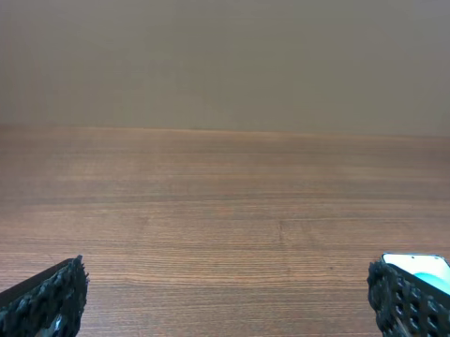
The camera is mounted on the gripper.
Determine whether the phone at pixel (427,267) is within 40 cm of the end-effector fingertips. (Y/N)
Y
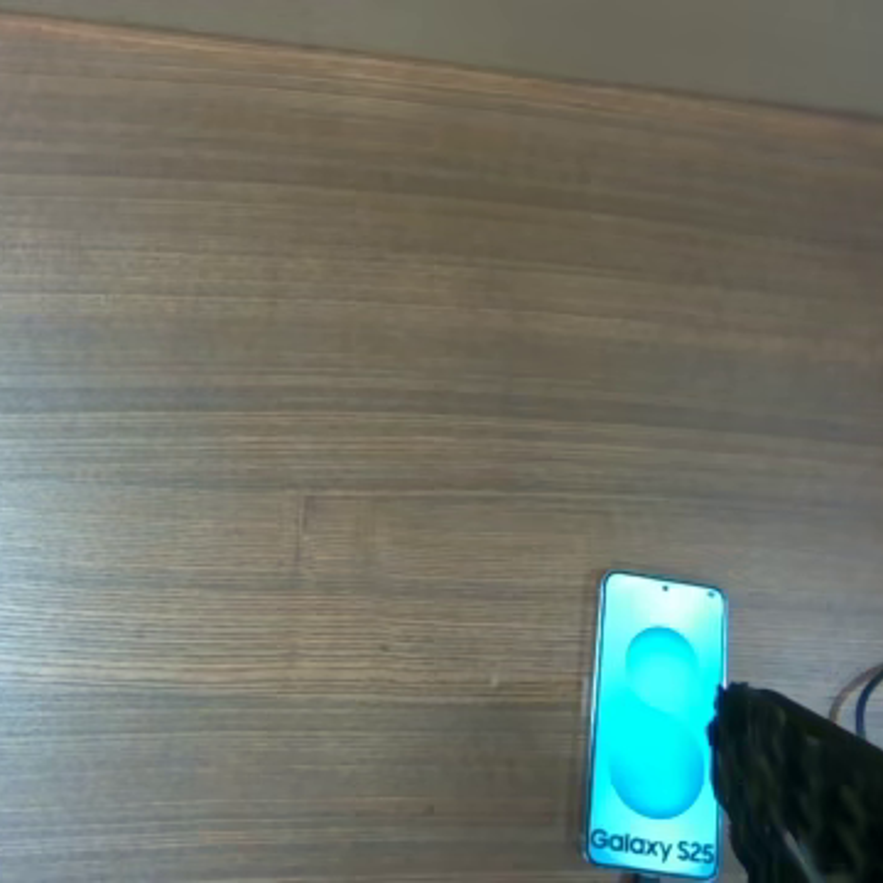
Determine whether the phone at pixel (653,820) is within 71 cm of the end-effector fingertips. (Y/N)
Y
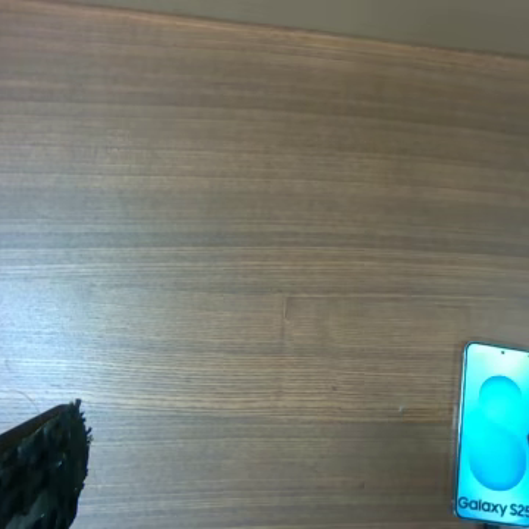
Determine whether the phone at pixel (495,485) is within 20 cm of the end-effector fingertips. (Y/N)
N
